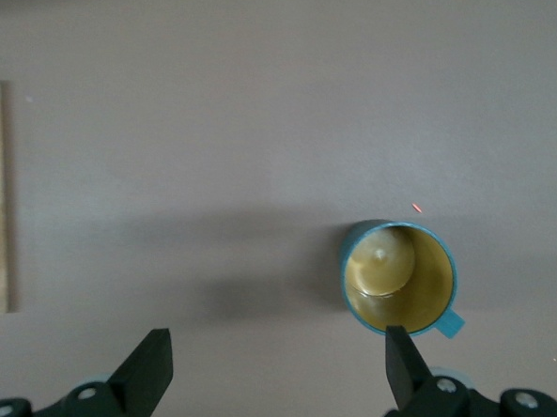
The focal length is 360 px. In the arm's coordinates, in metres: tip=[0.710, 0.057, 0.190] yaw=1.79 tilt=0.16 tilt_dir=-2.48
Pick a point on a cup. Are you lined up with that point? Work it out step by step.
Cup: pixel (398, 277)
Spot straight below the gripper: (303, 267)
Gap right in the image ~ 0.092 m
Gap up in the image ~ -0.010 m
Image right, in the arm's axes = (cos(yaw), sin(yaw)) = (cos(1.79), sin(1.79)) = (-0.217, 0.976)
Image up, in the arm's axes = (-sin(yaw), cos(yaw)) = (-0.976, -0.217)
Move = gap right * image right + gap up * image up = 0.092 * (-0.217, 0.976) + (-0.010) * (-0.976, -0.217) = (-0.010, 0.092) m
New position = tip + move = (0.710, 0.057) + (-0.010, 0.092) = (0.700, 0.149) m
Distance to move = sqrt((-0.010)**2 + 0.092**2) = 0.093 m
Lined up (within 0.02 m)? 0.093 >= 0.02, so no
